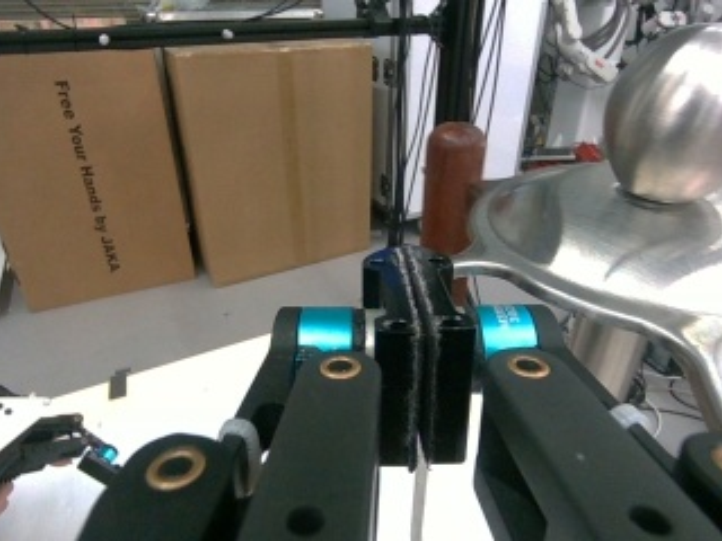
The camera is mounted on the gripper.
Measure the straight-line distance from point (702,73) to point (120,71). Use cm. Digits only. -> 184
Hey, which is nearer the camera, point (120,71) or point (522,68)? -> point (120,71)
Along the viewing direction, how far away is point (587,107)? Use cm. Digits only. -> 270
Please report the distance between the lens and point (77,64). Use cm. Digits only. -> 154
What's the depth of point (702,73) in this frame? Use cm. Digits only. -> 10
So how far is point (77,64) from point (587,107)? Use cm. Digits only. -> 246
